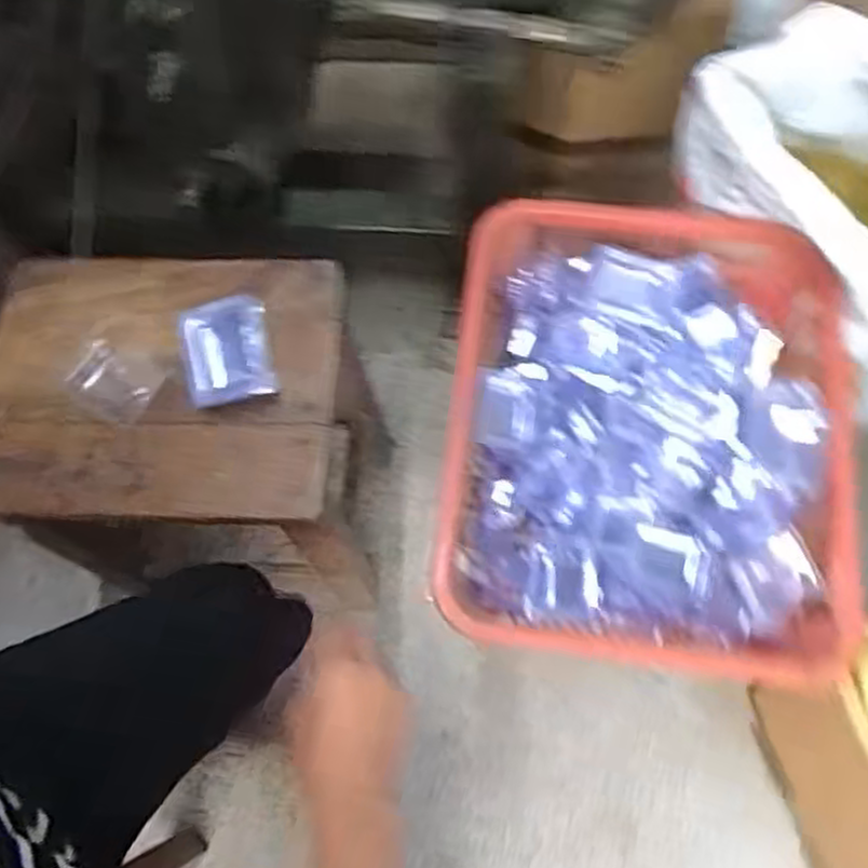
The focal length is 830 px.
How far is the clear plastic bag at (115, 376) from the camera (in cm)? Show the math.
Edge pixels: (78, 358), (150, 403)
Actual size ≈ 7.6 cm
Size in the image = √((150 - 78)² + (403 - 358)²) = 85 px
Distance from the camera = focal length × actual size / size in the image = 830 × 7.6 / 85 = 74.2 cm
